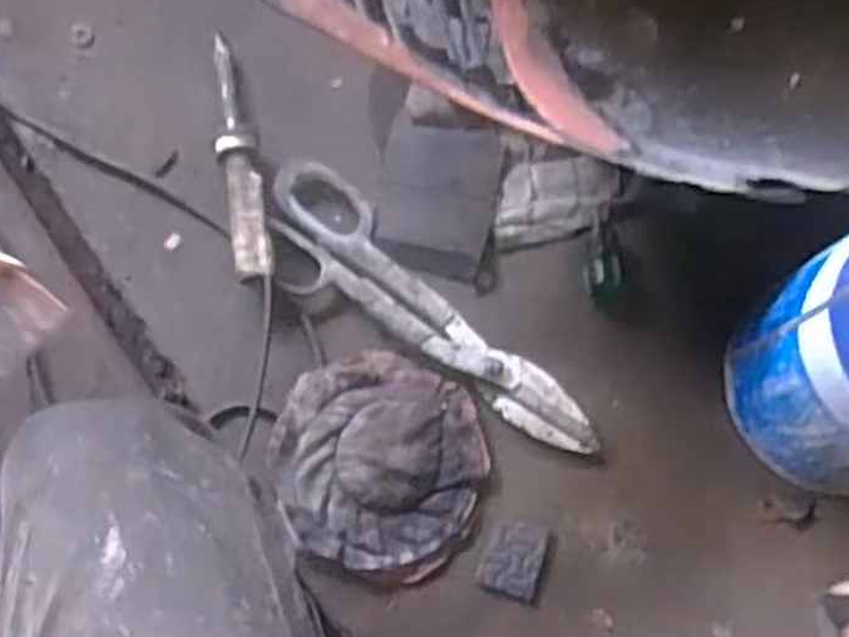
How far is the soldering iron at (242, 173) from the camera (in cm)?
68.3
